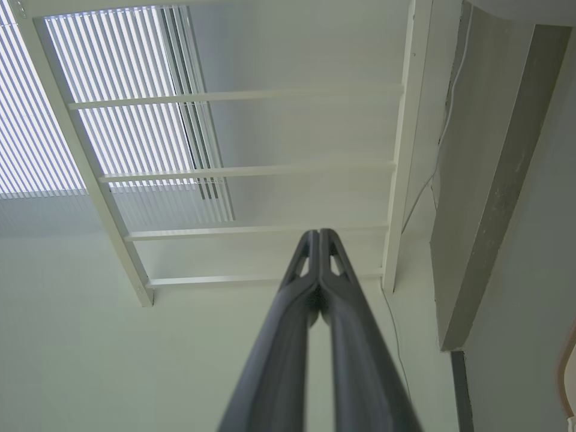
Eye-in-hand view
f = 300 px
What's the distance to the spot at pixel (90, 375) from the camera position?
100.7 centimetres
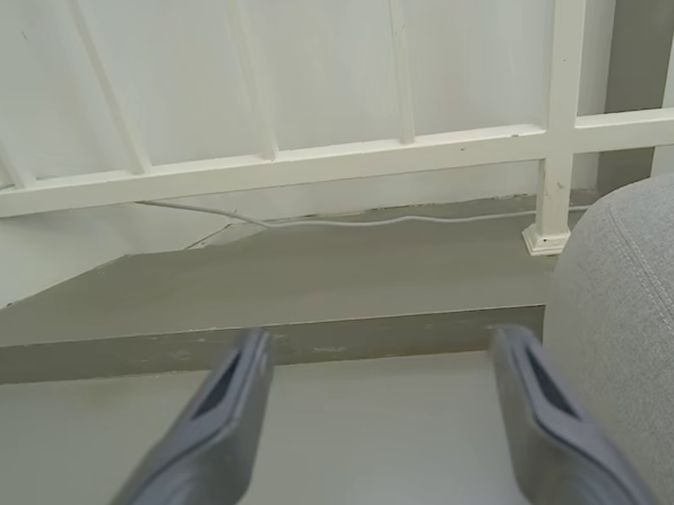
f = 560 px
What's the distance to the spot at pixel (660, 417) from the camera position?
28.2 centimetres
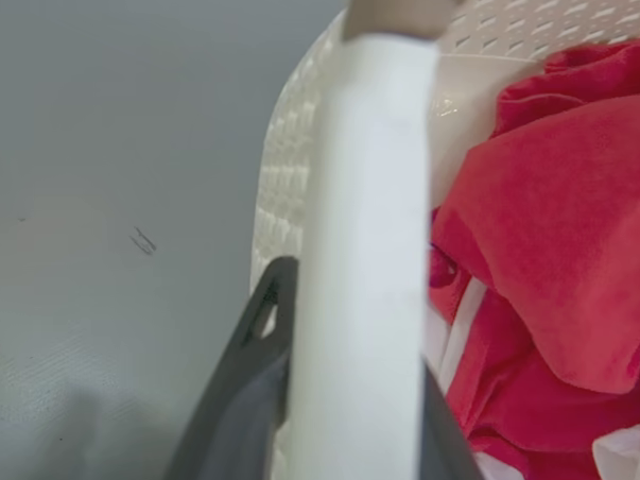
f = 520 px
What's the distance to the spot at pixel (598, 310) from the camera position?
15.1 centimetres
